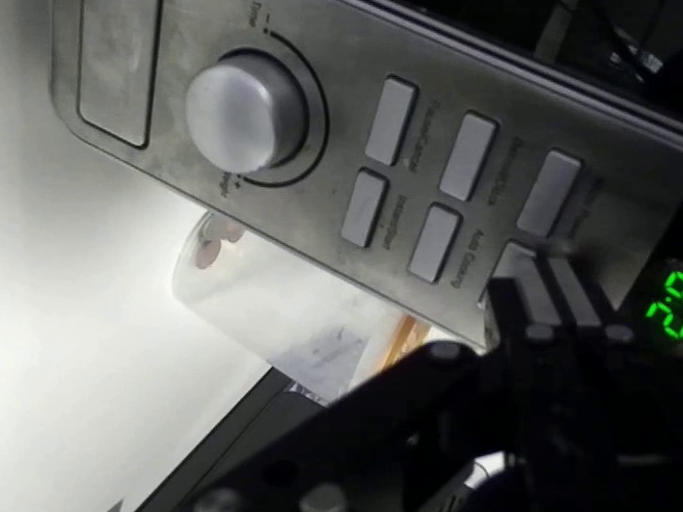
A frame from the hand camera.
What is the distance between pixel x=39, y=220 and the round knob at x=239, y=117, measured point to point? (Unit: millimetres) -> About 140 millimetres.
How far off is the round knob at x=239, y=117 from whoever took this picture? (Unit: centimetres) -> It's 19.4 centimetres away.
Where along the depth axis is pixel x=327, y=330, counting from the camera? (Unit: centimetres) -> The camera is 45.4 centimetres from pixel x=327, y=330.
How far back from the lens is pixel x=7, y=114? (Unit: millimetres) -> Estimated at 256 millimetres.
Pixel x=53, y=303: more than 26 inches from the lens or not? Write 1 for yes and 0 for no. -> 0
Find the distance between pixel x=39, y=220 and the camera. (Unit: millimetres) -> Pixel x=39, y=220 sits about 296 millimetres away.
